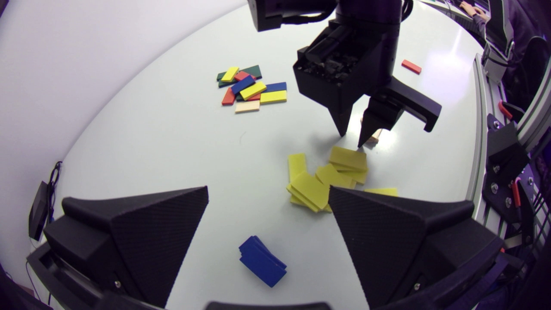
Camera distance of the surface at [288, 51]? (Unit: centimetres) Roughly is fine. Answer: Roughly 38 centimetres from the viewpoint.
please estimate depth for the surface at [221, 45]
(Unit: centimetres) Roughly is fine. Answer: 48 centimetres or so.
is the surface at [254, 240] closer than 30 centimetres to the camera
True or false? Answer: True.
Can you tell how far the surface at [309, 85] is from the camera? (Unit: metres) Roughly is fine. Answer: 0.13 metres from the camera.
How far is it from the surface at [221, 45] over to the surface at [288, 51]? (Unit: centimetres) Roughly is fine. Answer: Just about 21 centimetres.
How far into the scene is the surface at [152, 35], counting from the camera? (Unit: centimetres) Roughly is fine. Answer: Roughly 54 centimetres.
